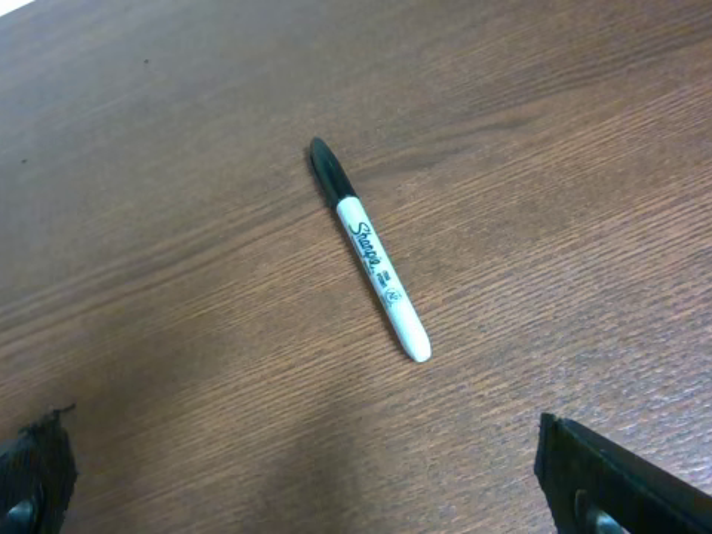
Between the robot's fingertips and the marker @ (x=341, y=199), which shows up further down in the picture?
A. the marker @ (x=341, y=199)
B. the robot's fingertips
B.

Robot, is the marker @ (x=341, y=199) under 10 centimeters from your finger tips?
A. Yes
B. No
B.

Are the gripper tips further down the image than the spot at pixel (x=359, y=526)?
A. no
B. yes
A.

